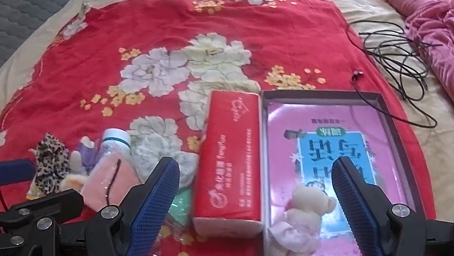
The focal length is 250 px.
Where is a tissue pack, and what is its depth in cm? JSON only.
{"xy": [228, 161], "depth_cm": 27.2}
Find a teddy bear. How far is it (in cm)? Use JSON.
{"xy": [305, 215], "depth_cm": 27.0}
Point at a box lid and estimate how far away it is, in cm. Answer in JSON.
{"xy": [381, 130], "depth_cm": 40.5}
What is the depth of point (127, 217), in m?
0.071
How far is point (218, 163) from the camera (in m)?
0.269
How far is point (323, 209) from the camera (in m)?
0.277
